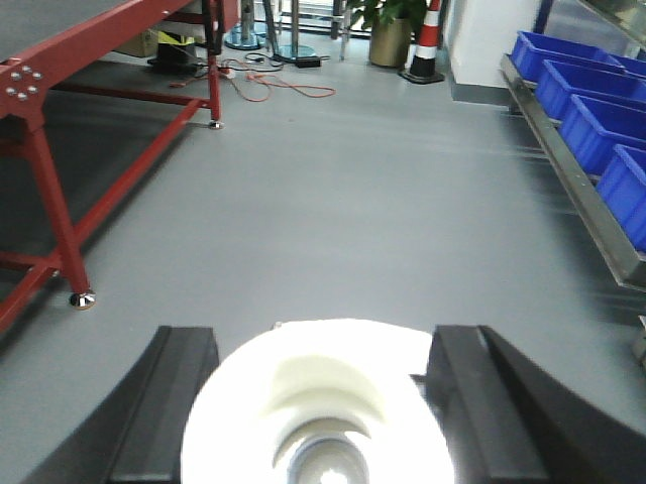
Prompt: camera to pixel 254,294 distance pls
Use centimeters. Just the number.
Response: 166

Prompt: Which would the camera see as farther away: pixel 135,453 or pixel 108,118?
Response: pixel 108,118

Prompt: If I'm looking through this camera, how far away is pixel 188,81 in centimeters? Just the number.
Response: 303

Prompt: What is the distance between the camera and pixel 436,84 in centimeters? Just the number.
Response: 324

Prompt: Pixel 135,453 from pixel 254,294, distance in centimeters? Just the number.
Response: 159

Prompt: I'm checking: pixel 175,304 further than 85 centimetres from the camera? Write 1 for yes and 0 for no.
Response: 1

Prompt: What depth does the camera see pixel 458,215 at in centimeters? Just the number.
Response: 209

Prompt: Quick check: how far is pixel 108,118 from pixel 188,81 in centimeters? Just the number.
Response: 61

